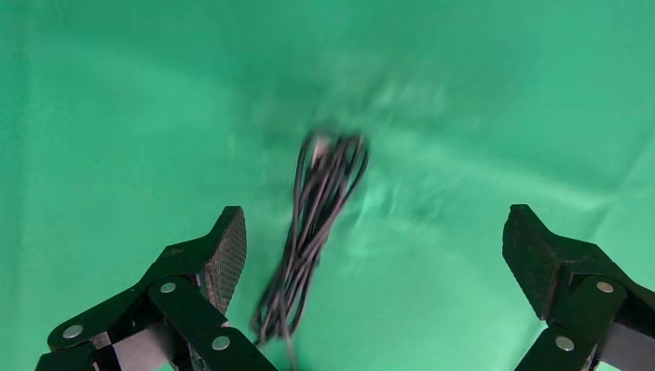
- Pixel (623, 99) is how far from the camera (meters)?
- I'd estimate 0.220 m.
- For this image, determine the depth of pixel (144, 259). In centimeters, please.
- The depth is 22.3 cm.
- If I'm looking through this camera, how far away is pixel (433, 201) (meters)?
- About 0.229 m from the camera.
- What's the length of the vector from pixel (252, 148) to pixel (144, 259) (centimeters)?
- That's roughly 8.5 cm.
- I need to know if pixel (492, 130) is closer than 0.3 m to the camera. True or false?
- True.
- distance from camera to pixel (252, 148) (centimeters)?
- Roughly 20.8 cm.
